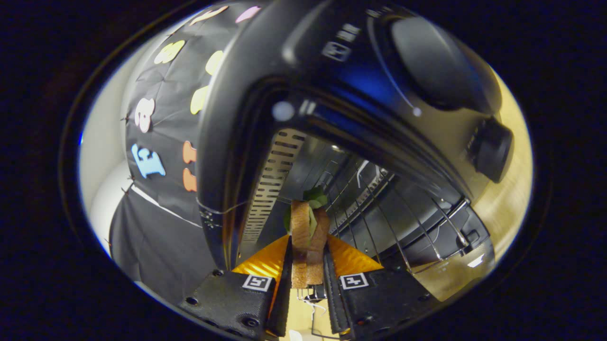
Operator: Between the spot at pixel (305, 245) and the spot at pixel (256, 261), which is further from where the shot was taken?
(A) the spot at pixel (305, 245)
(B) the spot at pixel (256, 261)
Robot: (A) the spot at pixel (305, 245)
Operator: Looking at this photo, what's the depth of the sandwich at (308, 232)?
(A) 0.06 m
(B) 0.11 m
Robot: (B) 0.11 m
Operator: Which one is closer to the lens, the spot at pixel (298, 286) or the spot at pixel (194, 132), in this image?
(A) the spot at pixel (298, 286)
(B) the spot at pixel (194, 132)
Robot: (A) the spot at pixel (298, 286)
